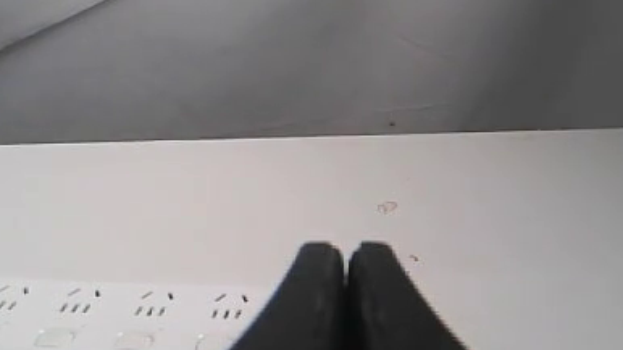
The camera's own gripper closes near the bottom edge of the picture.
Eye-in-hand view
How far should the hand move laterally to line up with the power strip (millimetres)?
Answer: Left 138 millimetres
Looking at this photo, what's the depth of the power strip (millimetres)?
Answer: About 411 millimetres
